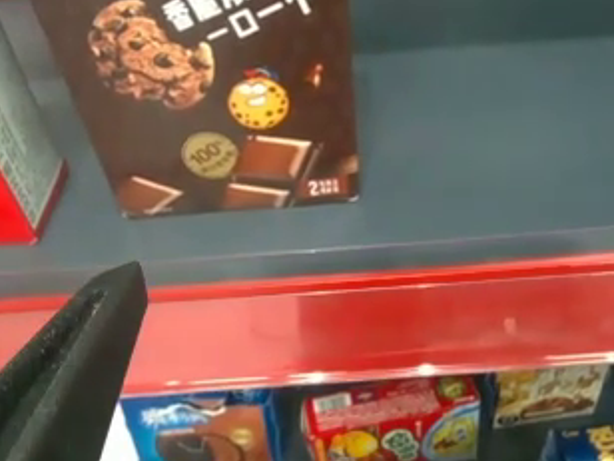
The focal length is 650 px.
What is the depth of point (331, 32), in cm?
18.4
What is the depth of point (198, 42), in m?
0.18
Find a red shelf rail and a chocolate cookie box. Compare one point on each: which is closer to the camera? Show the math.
Red shelf rail: pixel (349, 328), depth ≈ 21.7 cm
Chocolate cookie box: pixel (202, 44), depth ≈ 18.3 cm
Comparison: 18.3 < 21.7
Answer: chocolate cookie box
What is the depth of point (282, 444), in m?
0.58
